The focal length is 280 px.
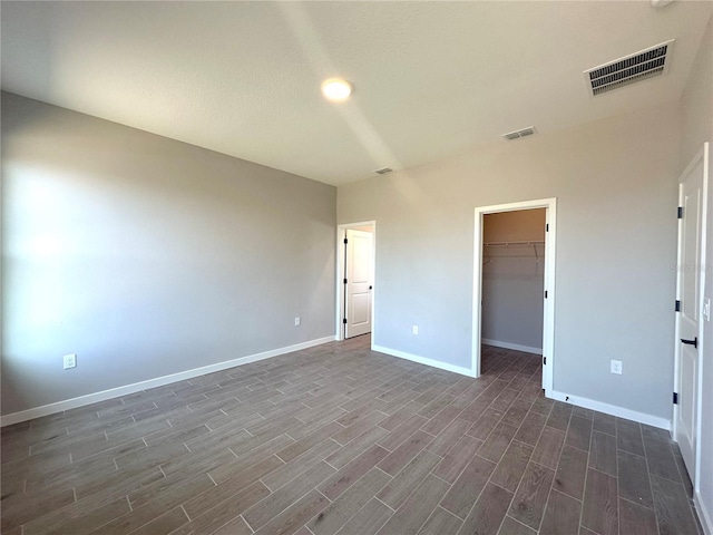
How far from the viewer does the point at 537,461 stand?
203cm

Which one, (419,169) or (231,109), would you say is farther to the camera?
(419,169)

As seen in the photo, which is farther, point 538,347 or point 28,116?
point 538,347

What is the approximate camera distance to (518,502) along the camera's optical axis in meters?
1.69

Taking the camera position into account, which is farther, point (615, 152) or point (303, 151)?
point (303, 151)

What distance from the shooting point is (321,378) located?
3.52 metres

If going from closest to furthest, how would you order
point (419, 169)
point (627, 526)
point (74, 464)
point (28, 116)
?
1. point (627, 526)
2. point (74, 464)
3. point (28, 116)
4. point (419, 169)

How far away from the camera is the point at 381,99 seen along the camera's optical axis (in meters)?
2.42

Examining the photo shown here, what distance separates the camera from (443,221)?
3.85 m

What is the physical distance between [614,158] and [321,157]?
125 inches

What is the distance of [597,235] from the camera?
2.76 m

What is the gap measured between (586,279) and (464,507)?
2418mm

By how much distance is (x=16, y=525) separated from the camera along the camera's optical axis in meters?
1.51

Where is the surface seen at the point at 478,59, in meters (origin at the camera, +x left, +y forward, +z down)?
(-0.85, 1.95, -1.44)

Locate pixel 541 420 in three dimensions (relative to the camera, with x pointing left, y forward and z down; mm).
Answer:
(-1704, 2574, 1407)

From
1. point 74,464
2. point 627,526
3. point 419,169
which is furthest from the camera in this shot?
point 419,169

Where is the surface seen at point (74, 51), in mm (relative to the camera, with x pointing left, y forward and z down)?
(1951, 1937, -1489)

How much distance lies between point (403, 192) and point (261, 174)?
2.15m

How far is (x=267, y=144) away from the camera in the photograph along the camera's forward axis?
3.41 metres

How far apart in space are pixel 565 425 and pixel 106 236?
477 cm

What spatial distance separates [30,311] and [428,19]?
389cm

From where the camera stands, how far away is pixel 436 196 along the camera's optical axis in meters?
3.92

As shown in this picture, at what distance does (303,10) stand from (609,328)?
359 centimetres
